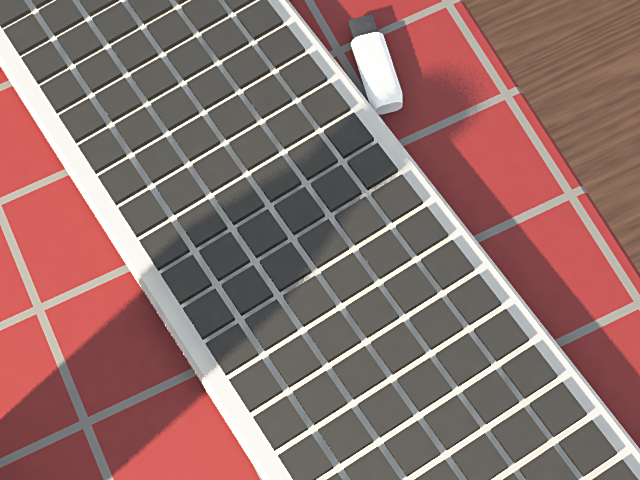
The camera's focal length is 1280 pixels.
The camera sees the plug at x=375, y=65 at a depth of 23 inches.
Seen from the camera, the spot at x=375, y=302 lies at a depth of 21 inches.
A straight line from the spot at x=147, y=161 to the spot at x=289, y=313 would be 4 inches long.
